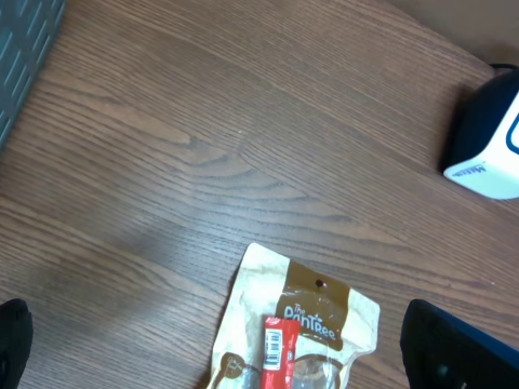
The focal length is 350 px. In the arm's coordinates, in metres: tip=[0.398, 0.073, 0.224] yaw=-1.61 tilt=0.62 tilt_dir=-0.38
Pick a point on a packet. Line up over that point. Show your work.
Packet: at (280, 290)
Going straight down, the gripper lands at: (150, 262)
Offset right in the image ≈ 0.118 m
Offset up in the image ≈ -0.025 m
Image right, in the arm's axes = (cos(yaw), sin(yaw)) = (cos(-1.61), sin(-1.61)) = (-0.039, -0.999)
Image up, in the arm's axes = (-sin(yaw), cos(yaw)) = (0.999, -0.039)
Move = offset right · image right + offset up · image up = 0.118 · (-0.039, -0.999) + (-0.025) · (0.999, -0.039) = (-0.030, -0.117) m
New position = tip + move = (0.398, 0.073) + (-0.030, -0.117) = (0.368, -0.044) m
Length of the move = √((-0.030)² + (-0.117)²) = 0.121 m
Lined up to begin with (within 0.02 m)? 0.121 ≥ 0.02, so no
